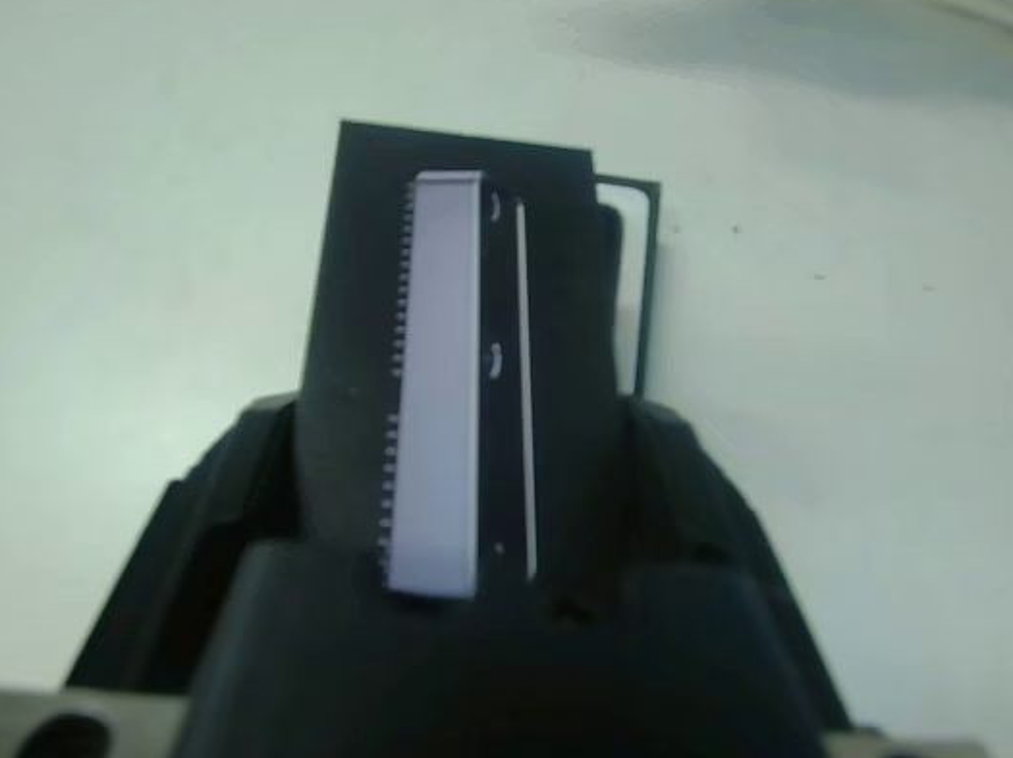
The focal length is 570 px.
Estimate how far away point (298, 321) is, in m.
0.183
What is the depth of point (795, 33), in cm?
22.4
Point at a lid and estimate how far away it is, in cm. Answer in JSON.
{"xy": [462, 353], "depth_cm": 9.8}
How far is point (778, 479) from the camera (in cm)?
16.6
